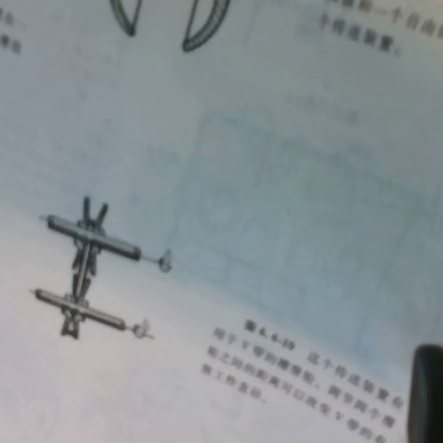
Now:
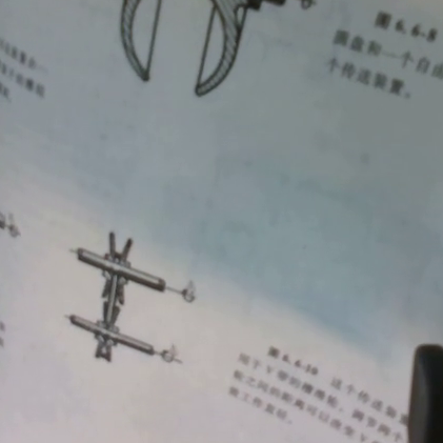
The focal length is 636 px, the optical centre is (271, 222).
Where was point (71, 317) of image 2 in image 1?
[36, 291]
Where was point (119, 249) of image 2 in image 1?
[93, 216]
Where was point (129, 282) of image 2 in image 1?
[103, 251]
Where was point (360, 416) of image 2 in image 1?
[336, 392]
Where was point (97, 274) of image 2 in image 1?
[68, 243]
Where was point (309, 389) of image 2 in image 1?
[285, 365]
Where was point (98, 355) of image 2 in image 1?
[64, 332]
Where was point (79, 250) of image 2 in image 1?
[49, 218]
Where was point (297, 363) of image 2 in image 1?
[273, 337]
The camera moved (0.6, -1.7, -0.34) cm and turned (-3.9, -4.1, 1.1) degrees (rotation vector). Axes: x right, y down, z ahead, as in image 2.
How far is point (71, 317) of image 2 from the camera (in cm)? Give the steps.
Same point in image 1: (36, 291)
Lens distortion: small
Without the rotation = (36, 291) rotated by (3.9, 4.1, -1.1) degrees = (88, 250)
Disparity in y = 250 - 317 = -67 px
Pixels from centre = 250 - 222 = 28 px
Depth = (focal length × move down - pixels from centre × move ahead) / disparity = (636 × (-1.7) - 28 × (-0.34)) / (-67) = (-1081.2 - (-9.52)) / (-67) = -1071.68 / (-67) = 16.0 cm
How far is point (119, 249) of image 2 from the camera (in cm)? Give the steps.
Same point in image 1: (93, 216)
Lens distortion: small
Without the rotation = (93, 216) rotated by (3.9, 4.1, -1.1) degrees = (140, 176)
Disparity in y = 176 - 249 = -73 px
Pixels from centre = 176 - 222 = -46 px
Depth = (focal length × move down - pixels from centre × move ahead) / disparity = (636 × (-1.7) - (-46) × (-0.34)) / (-73) = (-1081.2 - 15.64) / (-73) = -1096.84 / (-73) = 15.0 cm
